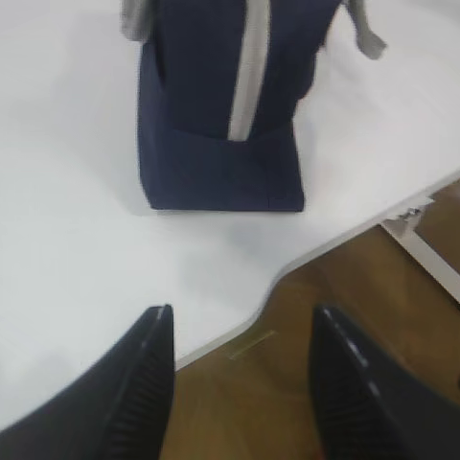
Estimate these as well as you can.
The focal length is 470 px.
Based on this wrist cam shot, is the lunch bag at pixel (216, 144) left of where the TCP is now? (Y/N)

Y

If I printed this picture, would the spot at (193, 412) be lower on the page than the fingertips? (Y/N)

Y

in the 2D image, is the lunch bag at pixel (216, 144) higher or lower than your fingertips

higher

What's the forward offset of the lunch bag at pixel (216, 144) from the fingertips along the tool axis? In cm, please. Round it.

22cm

